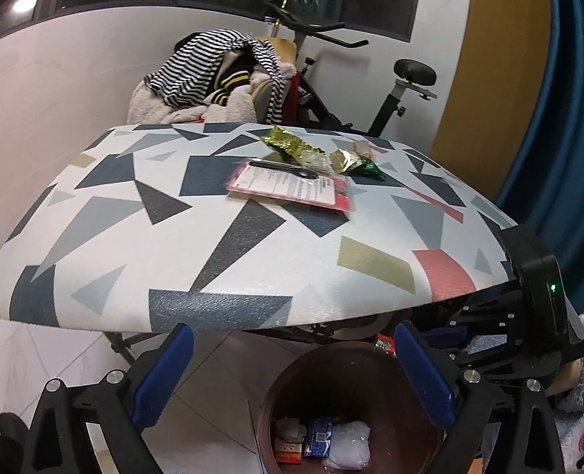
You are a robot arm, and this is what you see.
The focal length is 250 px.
Which object lies further away from the lens, the white tissue wad at (290, 427) or the exercise bike at (397, 93)?

The exercise bike

is the spot at (345, 126) behind the spot at (358, 68) depth-wise
Write 1 for yes and 0 for no.

0

Camera distance of the blue packet at (321, 435)?

Approximately 36.3 centimeters

Roughly how much farther back than the pink-edged card pack at (294, 188) is the green-gold wrapper at (356, 163)?

Approximately 9.4 centimeters

